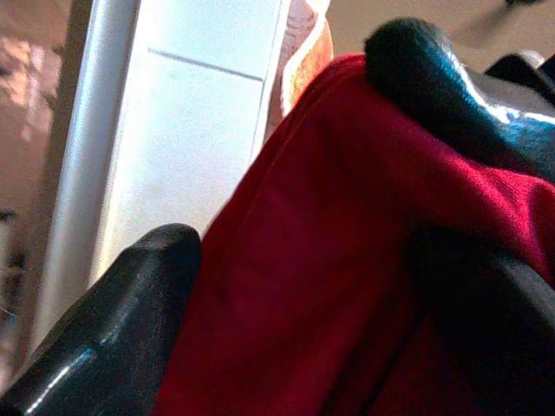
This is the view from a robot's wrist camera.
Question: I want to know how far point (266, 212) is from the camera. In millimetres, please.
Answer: About 90mm.

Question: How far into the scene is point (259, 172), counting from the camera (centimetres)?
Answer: Maybe 10cm.

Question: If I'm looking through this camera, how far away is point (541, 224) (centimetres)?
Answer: I'd estimate 7cm.

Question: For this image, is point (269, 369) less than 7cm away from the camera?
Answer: Nope.

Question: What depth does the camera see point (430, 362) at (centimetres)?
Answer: That's 8cm.

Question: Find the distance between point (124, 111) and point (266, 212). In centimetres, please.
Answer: They're about 29cm apart.

